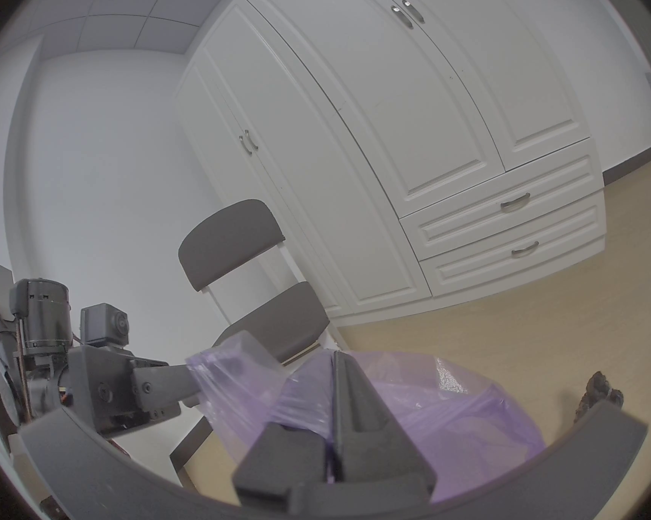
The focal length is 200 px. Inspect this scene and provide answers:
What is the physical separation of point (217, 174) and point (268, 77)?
569 mm

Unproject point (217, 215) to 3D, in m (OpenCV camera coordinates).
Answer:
(-0.382, -0.156, 0.634)

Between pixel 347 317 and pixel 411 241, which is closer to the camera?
pixel 411 241

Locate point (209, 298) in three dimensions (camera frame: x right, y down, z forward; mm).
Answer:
(-429, 144, 658)

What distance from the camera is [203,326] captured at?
0.937 m

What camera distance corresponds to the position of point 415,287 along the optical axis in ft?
2.522

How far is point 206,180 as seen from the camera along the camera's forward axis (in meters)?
1.071

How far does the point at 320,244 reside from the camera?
2.841ft

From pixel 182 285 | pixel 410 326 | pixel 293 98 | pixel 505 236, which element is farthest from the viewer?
pixel 182 285

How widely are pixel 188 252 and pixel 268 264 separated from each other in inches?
19.56

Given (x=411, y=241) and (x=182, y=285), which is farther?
(x=182, y=285)

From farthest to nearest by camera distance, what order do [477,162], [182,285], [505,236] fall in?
1. [182,285]
2. [505,236]
3. [477,162]

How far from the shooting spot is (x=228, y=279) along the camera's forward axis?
113.9 centimetres

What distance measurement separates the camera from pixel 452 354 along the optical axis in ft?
1.807

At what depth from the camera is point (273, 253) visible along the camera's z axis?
1021 millimetres

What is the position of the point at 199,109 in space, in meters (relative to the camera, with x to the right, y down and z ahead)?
(-0.689, -0.809, 0.783)

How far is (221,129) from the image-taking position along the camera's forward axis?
794 millimetres

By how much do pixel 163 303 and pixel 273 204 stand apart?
2.475ft

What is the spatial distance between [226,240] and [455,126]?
2.728 feet

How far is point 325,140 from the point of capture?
0.641 meters

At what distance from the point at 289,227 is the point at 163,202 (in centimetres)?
79.2

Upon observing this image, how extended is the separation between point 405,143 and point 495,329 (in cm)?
69.1

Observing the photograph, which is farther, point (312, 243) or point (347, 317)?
point (347, 317)
